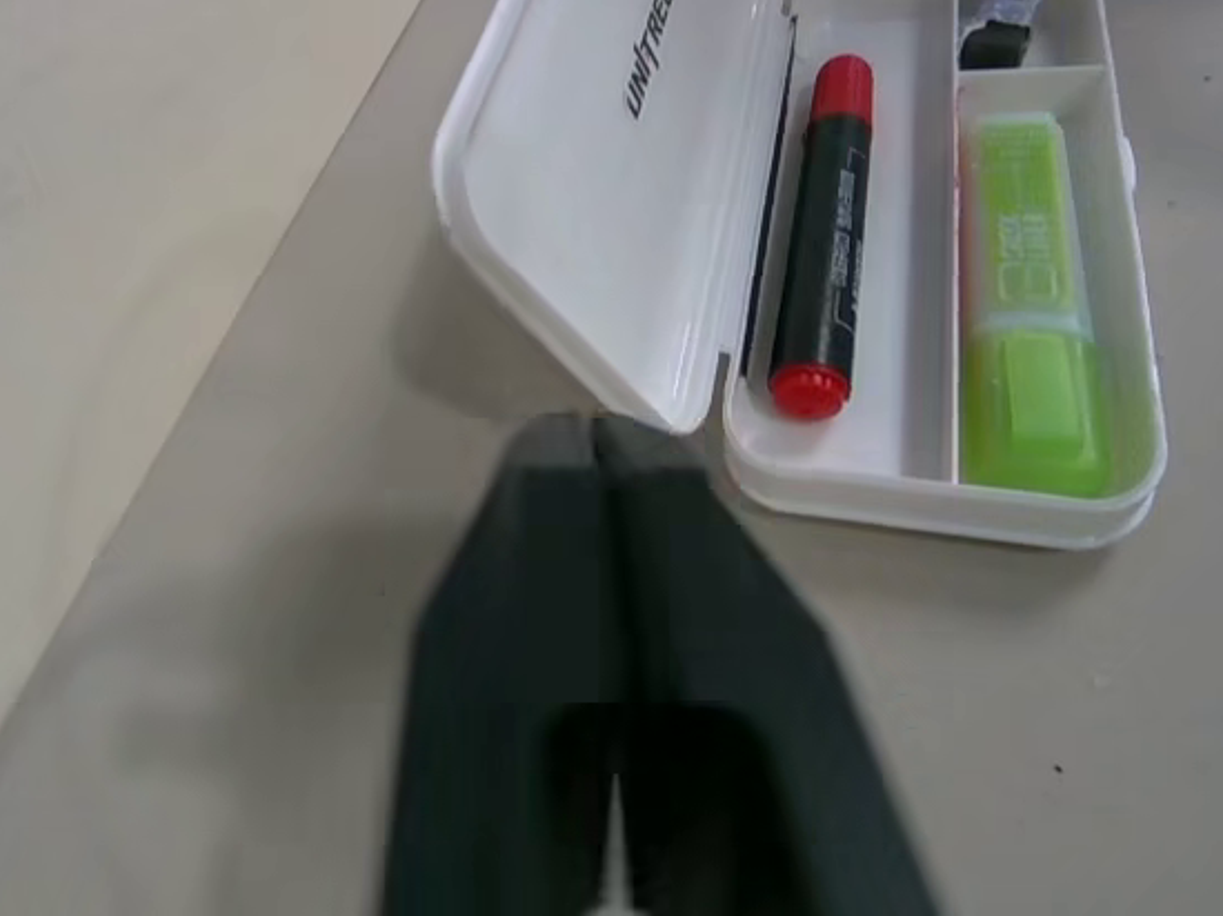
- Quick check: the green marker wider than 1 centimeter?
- yes
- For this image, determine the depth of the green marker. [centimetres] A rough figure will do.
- 18 centimeters
